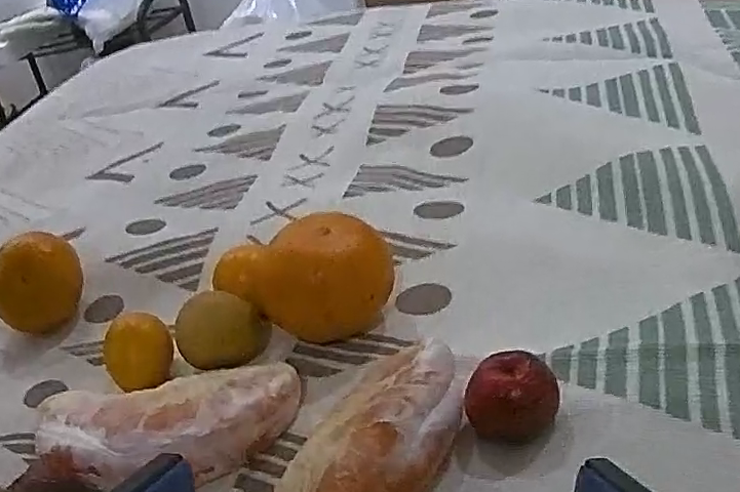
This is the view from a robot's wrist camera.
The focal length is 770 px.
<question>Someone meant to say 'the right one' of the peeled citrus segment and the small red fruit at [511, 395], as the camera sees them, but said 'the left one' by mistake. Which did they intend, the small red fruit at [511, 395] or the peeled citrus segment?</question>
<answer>The small red fruit.</answer>
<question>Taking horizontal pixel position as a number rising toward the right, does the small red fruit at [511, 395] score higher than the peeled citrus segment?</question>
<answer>Yes.</answer>
